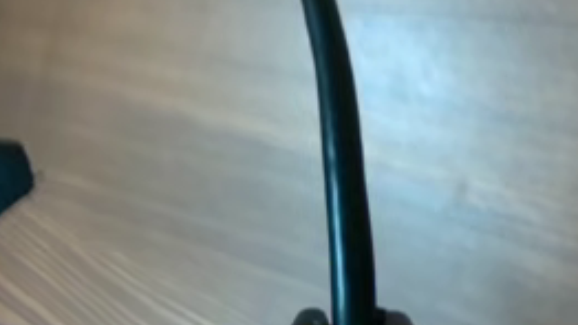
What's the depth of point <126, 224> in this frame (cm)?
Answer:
60.8
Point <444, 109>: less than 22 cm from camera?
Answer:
no
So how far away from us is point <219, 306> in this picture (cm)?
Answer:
53.0
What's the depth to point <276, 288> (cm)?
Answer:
50.0
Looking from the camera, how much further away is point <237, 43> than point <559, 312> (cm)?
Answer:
18.2
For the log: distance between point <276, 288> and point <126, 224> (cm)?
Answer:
16.8
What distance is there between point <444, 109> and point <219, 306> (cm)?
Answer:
21.7
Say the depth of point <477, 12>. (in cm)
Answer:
43.2
